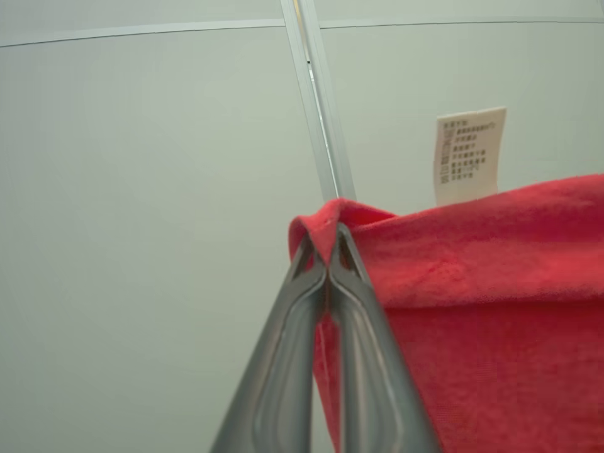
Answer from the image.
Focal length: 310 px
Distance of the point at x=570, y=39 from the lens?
72.0 cm
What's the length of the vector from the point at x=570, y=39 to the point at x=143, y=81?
101.1 cm
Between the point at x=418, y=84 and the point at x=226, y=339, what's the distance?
61.8 cm
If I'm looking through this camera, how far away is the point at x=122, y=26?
46.9 cm
